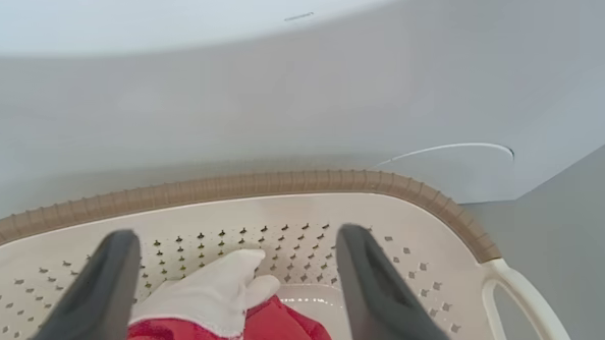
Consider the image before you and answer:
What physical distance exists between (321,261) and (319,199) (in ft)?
0.189

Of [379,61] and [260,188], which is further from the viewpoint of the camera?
[260,188]

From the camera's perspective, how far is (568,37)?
0.746 ft

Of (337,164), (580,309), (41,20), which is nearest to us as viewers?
(41,20)

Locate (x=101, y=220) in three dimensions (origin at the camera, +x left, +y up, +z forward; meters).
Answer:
(0.101, -0.026, 0.241)

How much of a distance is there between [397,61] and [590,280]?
1.180 feet

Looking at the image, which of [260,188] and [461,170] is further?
[461,170]

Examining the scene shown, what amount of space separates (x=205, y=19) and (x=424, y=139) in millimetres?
164

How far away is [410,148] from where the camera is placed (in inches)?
12.04

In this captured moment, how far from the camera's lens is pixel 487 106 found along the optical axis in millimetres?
274

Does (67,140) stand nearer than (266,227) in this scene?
Yes

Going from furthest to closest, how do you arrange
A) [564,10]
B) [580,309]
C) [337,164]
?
[580,309] > [337,164] > [564,10]

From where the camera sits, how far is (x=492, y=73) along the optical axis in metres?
0.244

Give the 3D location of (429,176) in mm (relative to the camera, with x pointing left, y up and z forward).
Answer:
(-88, -5, 356)

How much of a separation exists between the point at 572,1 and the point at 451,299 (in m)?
0.140

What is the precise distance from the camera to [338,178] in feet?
0.877

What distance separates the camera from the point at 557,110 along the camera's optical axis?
296mm

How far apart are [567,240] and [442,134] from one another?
0.848 feet

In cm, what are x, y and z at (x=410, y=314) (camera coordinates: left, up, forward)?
(-1.6, -2.2, 7.6)

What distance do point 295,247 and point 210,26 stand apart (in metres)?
0.167

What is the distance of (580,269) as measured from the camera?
1.533 feet

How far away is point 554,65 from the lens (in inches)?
9.75

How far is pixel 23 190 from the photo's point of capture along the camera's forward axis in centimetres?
26.2
